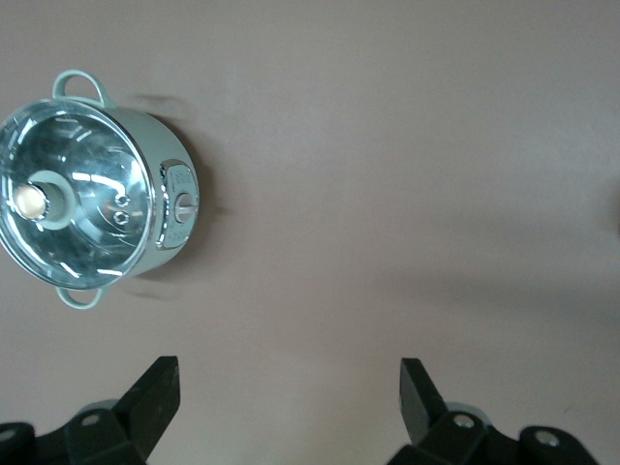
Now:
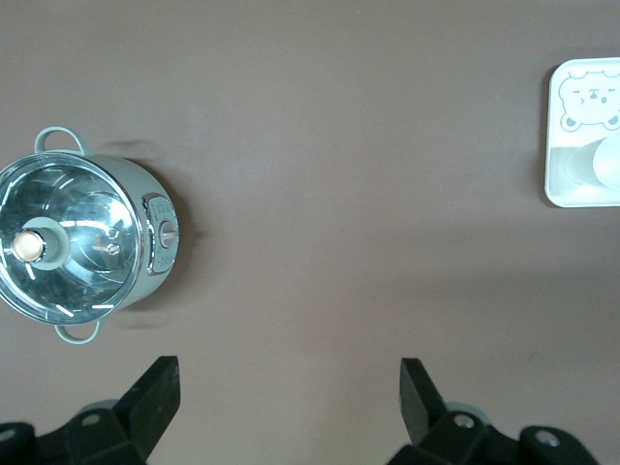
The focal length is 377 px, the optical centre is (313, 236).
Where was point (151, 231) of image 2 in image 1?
[166, 200]
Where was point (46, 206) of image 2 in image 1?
[63, 158]
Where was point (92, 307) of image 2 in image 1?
[98, 271]
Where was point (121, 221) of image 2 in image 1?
[138, 183]
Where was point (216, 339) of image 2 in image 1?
[223, 323]
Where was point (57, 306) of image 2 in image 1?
[62, 264]
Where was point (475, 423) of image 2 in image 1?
on the gripper
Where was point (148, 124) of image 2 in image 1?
[182, 80]
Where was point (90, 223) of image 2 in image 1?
[106, 180]
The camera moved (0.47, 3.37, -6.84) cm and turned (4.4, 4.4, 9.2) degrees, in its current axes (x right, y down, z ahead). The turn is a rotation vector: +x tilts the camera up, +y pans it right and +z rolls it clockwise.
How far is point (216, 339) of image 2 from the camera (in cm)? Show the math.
Same point in image 1: (223, 323)
Lens distortion: small
With the camera's turn undone = (223, 323) rotated by (-4.4, -4.4, -9.2) degrees = (208, 373)
Shift in y = 373 - 339 = 34 px
Pixels from centre = 373 - 236 = 137 px
Depth = (focal length * move down - pixels from centre * move ahead) / shift = (377 * 3.37 - 137 * (-6.84)) / 34 = (1270.49 - (-937.08)) / 34 = 2207.57 / 34 = 64.9 cm
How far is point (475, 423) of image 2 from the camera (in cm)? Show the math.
Same point in image 1: it moves with the camera, so can't triangulate
Estimated depth ~ 10.3 cm
